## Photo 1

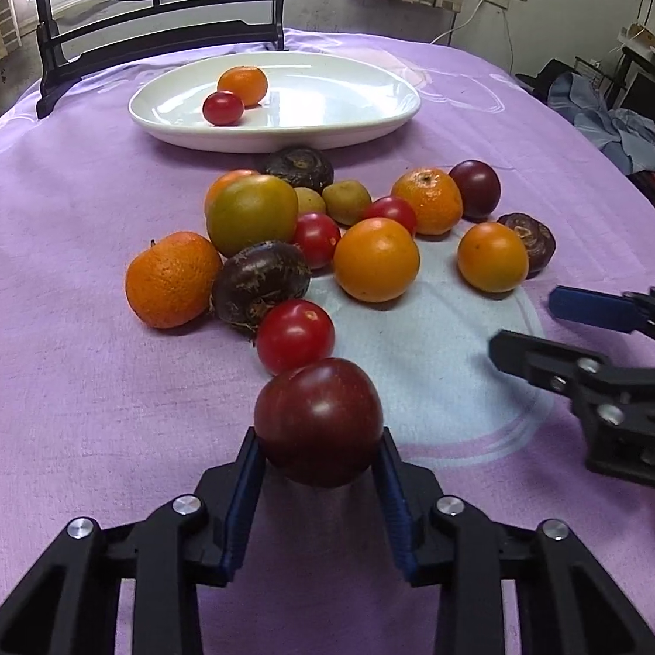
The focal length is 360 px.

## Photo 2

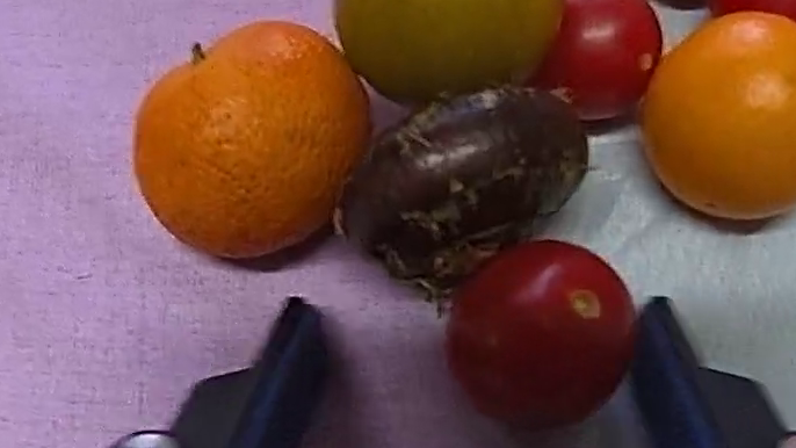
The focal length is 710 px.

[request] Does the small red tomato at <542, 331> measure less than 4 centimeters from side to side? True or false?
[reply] true
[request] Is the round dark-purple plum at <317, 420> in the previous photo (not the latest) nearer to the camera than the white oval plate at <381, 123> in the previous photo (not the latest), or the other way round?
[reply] round dark-purple plum
